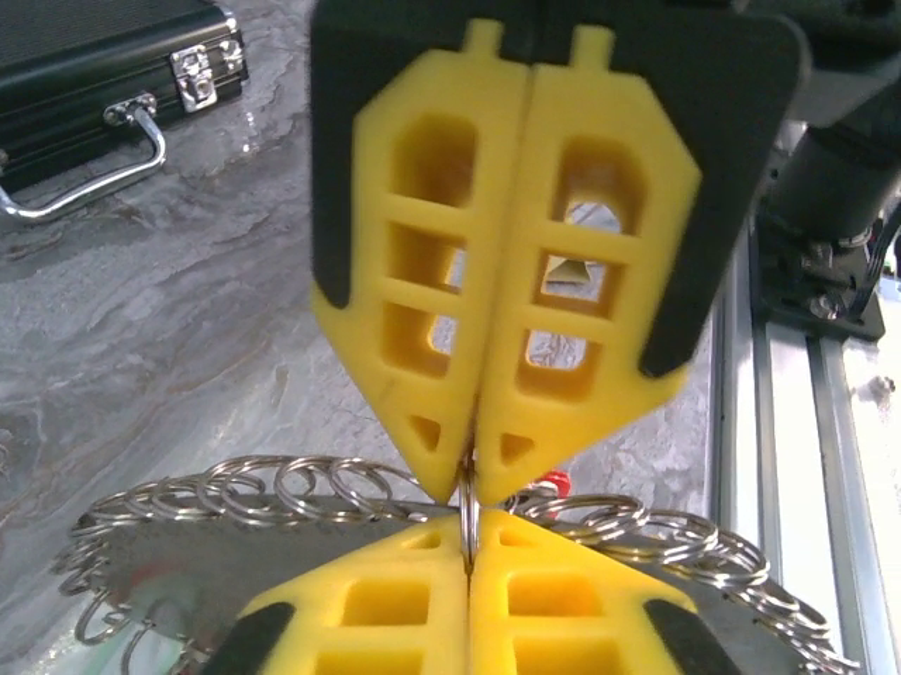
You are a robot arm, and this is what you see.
Tell me how far into the scene the black case at column 99, row 71 sits, measured from the camera.
(A) 16.5 cm (B) 33.1 cm
=> (B)
By how much, and which way, is the black case at column 99, row 71 off to the side of the gripper?
(A) left: 22.2 cm (B) right: 22.2 cm
=> (A)
How much higher or lower than the tool line is the black case at column 99, row 71, as seen by the wrist camera?
(A) down: 7.5 cm (B) up: 7.5 cm
=> (B)
